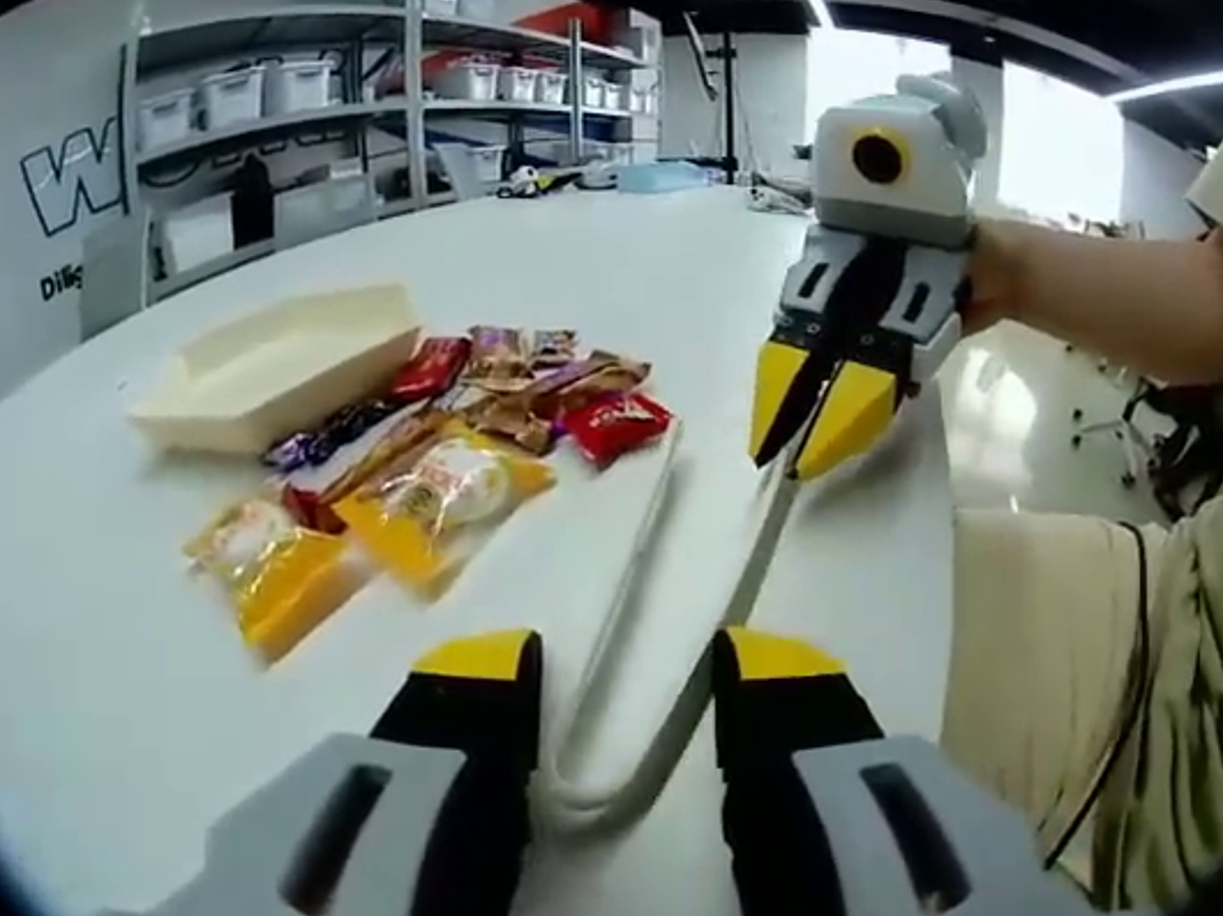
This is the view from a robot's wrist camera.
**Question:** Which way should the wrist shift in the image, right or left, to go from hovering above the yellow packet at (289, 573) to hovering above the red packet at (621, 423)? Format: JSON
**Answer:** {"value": "right"}

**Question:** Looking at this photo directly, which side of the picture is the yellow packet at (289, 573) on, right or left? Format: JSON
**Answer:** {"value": "left"}

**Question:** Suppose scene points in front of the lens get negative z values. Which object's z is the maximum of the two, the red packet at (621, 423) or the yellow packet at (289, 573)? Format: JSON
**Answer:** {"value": "the yellow packet"}

